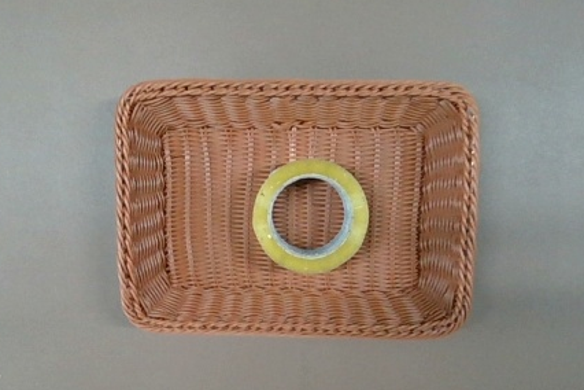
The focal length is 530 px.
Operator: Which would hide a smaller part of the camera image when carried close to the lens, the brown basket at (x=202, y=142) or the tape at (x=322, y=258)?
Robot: the tape
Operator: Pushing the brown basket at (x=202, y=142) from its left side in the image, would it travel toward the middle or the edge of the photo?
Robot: the middle
